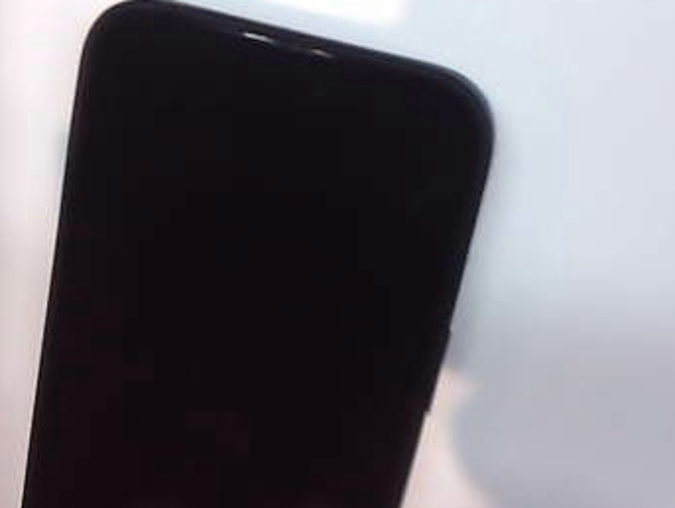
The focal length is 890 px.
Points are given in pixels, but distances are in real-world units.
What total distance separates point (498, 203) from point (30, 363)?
0.374 ft

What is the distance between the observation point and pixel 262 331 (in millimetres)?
181

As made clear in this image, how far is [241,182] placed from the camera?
0.174 m

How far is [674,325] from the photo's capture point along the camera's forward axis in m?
0.172

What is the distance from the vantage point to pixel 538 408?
0.184 m

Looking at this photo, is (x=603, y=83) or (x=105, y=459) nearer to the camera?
(x=603, y=83)

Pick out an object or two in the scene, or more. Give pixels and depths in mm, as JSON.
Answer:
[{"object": "phone", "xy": [252, 329], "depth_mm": 182}]

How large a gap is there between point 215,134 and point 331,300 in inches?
1.56

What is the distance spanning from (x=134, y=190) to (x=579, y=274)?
0.090 m

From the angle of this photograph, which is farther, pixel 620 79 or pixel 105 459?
pixel 105 459

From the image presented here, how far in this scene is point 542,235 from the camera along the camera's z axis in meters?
0.173

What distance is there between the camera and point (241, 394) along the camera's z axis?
0.611ft

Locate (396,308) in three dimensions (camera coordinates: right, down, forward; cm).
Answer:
(1.1, 1.0, 17.3)

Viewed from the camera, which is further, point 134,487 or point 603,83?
point 134,487

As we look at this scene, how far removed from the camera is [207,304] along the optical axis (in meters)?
0.183

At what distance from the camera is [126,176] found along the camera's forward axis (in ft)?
0.591

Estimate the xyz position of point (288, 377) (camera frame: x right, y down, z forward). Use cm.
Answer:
(-1.0, 2.5, 18.3)

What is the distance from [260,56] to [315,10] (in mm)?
15
